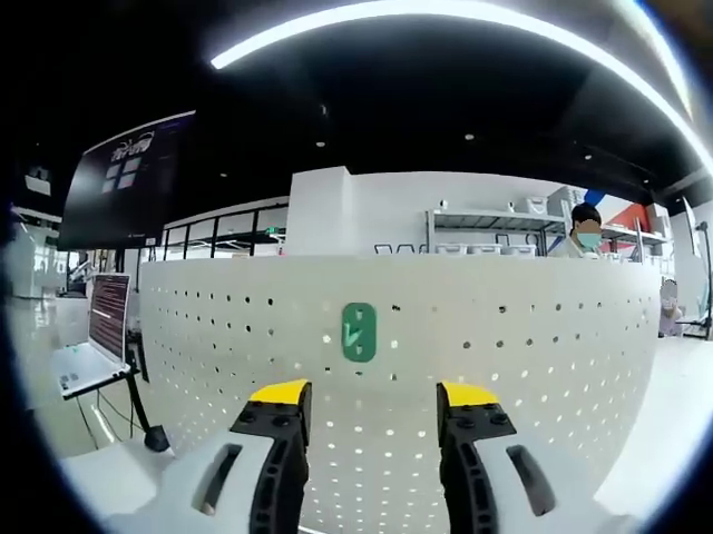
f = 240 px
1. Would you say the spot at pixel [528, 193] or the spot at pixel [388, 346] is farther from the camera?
spot at pixel [528, 193]
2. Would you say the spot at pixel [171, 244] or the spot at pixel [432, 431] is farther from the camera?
spot at pixel [171, 244]
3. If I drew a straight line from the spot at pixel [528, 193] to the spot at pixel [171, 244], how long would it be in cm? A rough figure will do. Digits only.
695
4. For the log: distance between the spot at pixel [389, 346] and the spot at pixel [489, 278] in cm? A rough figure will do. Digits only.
9
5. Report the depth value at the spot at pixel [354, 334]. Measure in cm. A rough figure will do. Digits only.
16
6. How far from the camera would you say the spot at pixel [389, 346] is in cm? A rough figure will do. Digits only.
16
